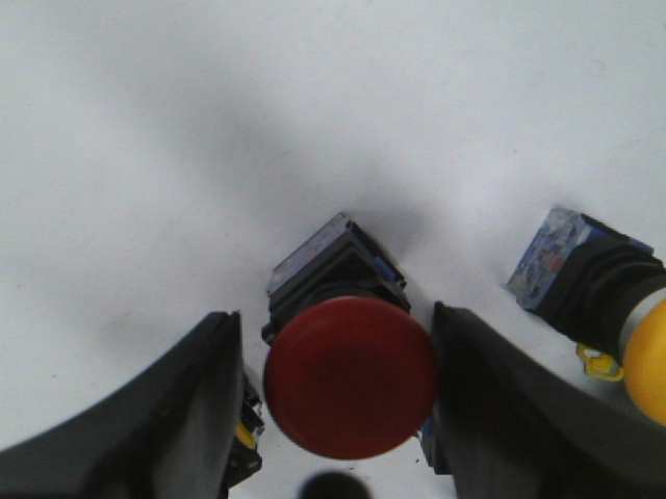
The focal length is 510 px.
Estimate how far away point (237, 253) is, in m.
0.18
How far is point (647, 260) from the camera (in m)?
0.15
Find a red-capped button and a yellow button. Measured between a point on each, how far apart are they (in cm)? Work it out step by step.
Red-capped button: pixel (350, 373), depth ≈ 10.8 cm
Yellow button: pixel (643, 363), depth ≈ 11.9 cm
Offset across the image ≈ 6.8 cm
Depth offset = 11.9 − 10.8 = 1.1 cm
Distance = √(offset across the image² + depth offset²) = √(6.8² + 1.1²) = 6.9 cm
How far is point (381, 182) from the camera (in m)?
0.18
